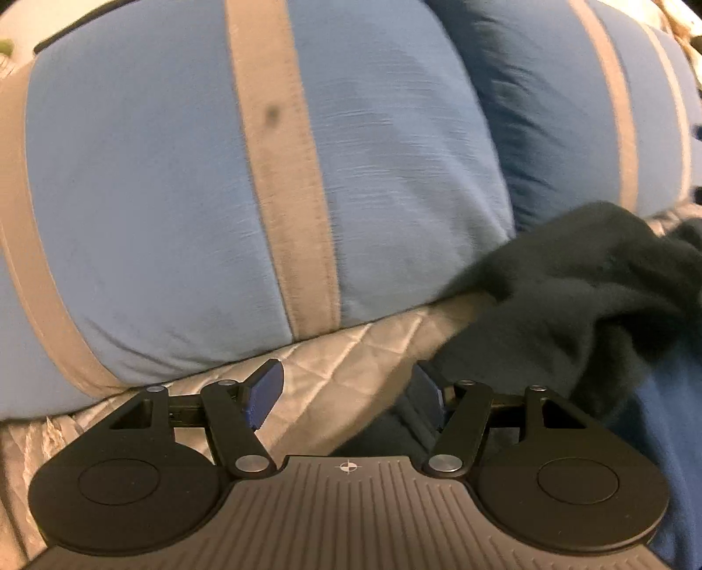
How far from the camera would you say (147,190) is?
0.166m

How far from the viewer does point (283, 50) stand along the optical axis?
0.554ft

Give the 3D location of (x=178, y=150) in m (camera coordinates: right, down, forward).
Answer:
(-0.104, -0.087, 0.166)

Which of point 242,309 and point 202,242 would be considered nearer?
point 202,242

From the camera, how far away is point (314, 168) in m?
0.194

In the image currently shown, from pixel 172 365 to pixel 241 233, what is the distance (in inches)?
4.98

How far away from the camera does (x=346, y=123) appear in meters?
0.192

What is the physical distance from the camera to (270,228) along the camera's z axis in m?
0.199

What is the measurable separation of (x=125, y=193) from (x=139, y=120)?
48mm

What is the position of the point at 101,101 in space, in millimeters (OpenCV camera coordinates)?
(-162, -126, 139)

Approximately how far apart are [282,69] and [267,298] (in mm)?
159

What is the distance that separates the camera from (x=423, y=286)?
0.851ft

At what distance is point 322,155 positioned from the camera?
19.3cm

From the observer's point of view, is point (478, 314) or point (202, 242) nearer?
point (202, 242)

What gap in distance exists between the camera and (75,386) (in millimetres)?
195

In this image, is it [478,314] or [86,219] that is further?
[478,314]

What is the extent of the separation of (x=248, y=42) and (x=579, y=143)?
30.2 cm
